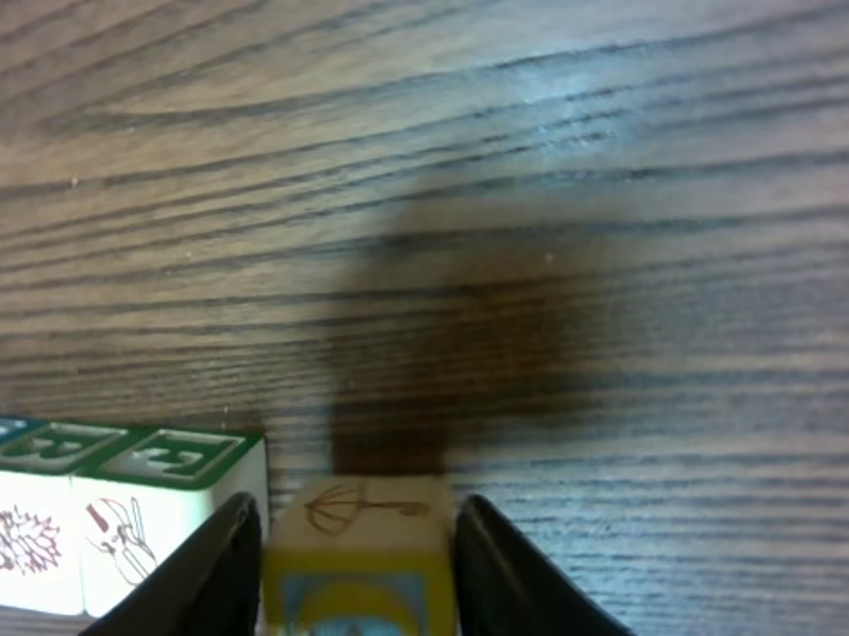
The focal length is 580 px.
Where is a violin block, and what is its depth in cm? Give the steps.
Location: (358, 546)
Opposite edges: (264, 556), (448, 556)
Size in the image = 448 - 264 = 184 px
Real size: about 2.7 cm
Depth = focal length * real size / size in the image = 580 * 2.7 / 184 = 8.5 cm
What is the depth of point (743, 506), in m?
0.11
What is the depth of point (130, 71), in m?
0.13
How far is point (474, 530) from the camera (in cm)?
8.1
